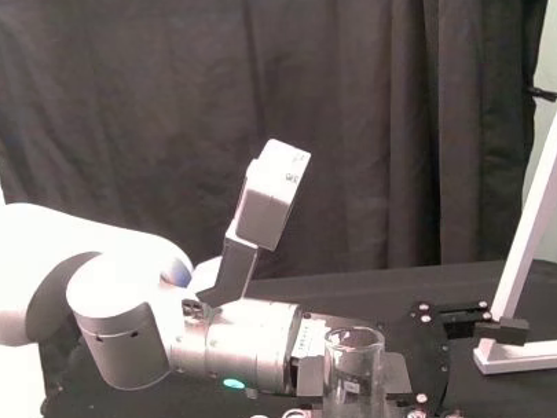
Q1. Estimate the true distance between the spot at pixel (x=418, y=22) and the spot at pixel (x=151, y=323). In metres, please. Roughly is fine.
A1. ~0.75 metres

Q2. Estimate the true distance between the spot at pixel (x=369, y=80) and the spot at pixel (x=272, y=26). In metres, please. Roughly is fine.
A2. ~0.24 metres

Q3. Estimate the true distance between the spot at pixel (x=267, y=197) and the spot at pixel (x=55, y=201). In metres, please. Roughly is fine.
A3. ~1.20 metres

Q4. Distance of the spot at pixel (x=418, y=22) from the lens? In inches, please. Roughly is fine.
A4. ~36 inches

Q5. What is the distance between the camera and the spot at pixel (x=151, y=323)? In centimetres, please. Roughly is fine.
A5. ~36 centimetres

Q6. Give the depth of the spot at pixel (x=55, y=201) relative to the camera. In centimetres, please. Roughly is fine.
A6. ~134 centimetres

